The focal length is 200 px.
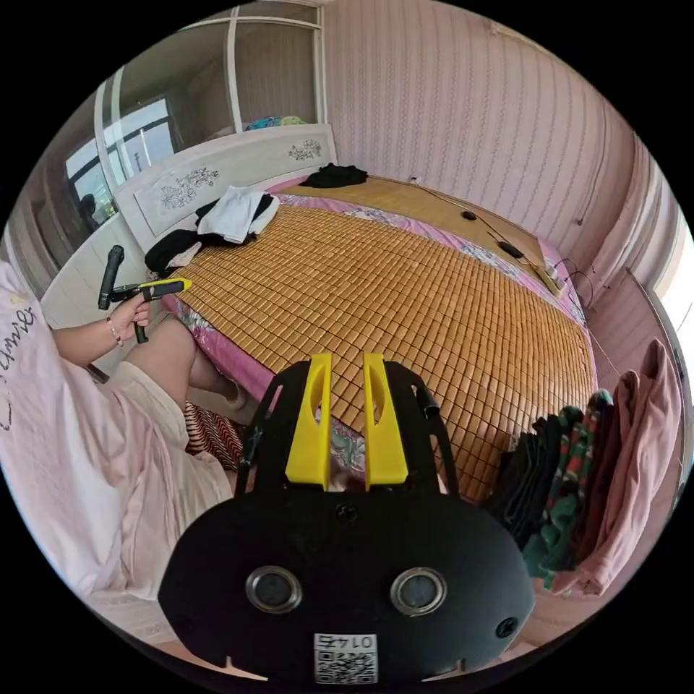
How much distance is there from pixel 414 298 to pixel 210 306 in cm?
61.2

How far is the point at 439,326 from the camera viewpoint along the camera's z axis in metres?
0.486

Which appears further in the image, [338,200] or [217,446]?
[338,200]

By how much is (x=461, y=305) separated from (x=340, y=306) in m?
0.354

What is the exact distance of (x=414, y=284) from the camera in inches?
22.54

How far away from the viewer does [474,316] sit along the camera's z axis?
1.663ft

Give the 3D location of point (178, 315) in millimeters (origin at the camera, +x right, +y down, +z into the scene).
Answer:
(-606, -139, 561)

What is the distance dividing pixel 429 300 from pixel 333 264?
0.322 metres

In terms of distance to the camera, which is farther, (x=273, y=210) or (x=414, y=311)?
(x=273, y=210)

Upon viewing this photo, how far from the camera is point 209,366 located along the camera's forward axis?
613 mm

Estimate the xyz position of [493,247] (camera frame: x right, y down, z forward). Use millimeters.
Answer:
(714, -528, 766)

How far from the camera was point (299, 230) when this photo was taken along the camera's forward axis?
76.5cm

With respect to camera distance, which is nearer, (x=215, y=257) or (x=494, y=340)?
(x=494, y=340)

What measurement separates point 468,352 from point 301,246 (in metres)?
0.669

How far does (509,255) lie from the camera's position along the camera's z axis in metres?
0.743

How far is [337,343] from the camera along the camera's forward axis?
45.6cm

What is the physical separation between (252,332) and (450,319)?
51.9 centimetres

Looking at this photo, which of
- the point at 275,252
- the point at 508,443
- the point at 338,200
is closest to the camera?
the point at 508,443

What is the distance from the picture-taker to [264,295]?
0.548m

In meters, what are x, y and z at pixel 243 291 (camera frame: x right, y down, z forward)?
(-0.326, -0.194, 0.560)

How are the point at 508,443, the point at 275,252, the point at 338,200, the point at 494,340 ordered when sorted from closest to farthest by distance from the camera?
1. the point at 508,443
2. the point at 494,340
3. the point at 275,252
4. the point at 338,200

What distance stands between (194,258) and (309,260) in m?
0.579

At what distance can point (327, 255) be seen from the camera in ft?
2.145
